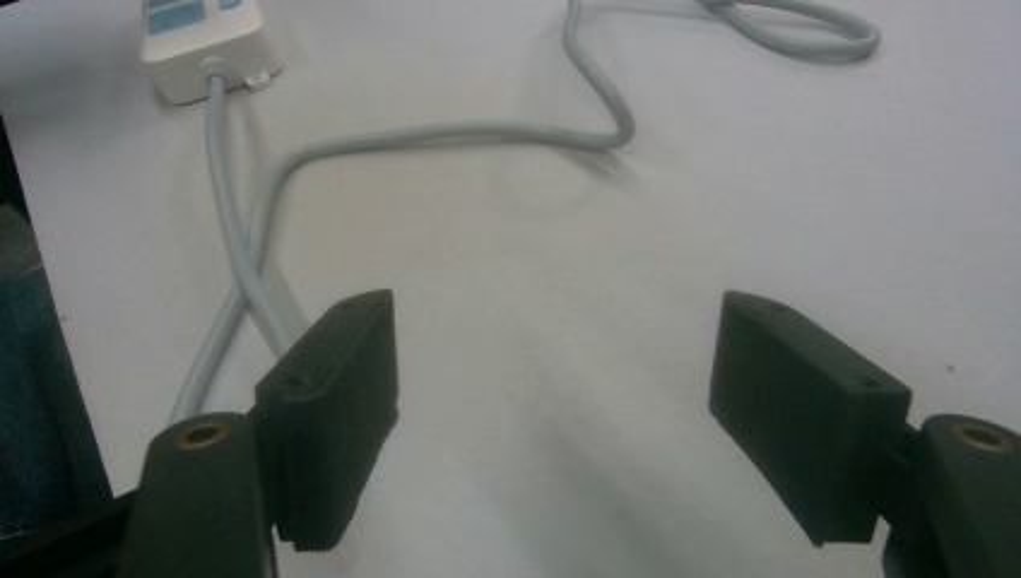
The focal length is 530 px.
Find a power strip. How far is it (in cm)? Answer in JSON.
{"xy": [196, 30], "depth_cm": 29.7}
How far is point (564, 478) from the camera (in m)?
0.15
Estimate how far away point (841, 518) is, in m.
0.07
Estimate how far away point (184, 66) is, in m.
0.29
